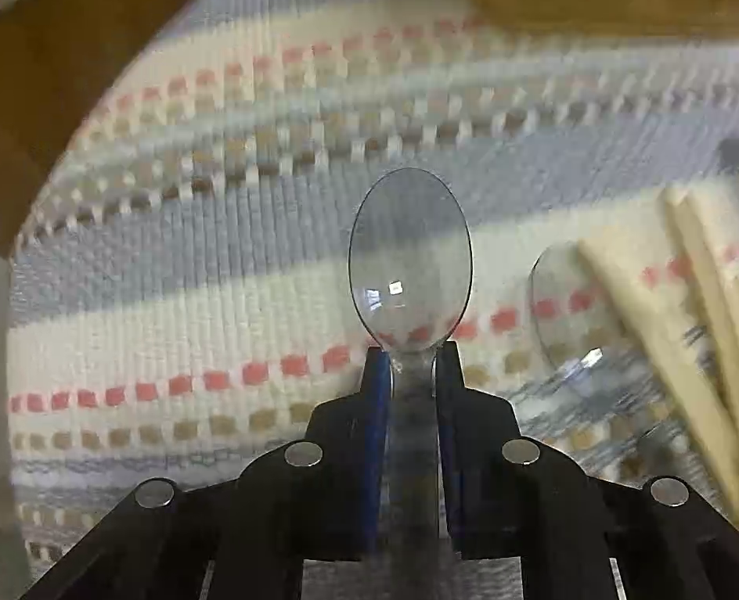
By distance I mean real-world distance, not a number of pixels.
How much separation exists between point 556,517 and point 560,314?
9.2 cm

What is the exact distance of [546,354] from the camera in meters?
0.139

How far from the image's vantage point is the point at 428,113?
0.167 meters

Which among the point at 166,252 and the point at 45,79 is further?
the point at 45,79

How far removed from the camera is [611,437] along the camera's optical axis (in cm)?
13.0

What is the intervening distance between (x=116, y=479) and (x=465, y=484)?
0.124 metres

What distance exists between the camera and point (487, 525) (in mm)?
65

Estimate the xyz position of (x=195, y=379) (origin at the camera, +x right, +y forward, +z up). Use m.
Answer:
(-0.056, 0.146, -0.026)

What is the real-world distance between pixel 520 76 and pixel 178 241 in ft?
0.474

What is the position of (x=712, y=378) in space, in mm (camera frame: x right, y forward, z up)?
(113, 130, -30)

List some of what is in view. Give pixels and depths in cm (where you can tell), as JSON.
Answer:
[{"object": "clear plastic spoon", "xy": [410, 261]}, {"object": "striped mat", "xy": [228, 272], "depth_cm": 15.5}]

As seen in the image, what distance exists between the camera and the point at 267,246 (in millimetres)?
157

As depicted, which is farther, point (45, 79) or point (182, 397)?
point (45, 79)

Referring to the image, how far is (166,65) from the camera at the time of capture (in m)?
0.187

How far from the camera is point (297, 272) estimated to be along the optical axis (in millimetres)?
153

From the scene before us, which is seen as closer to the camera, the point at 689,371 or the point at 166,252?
the point at 689,371

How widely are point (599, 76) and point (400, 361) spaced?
0.141 metres

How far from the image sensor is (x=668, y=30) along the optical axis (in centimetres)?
16.8
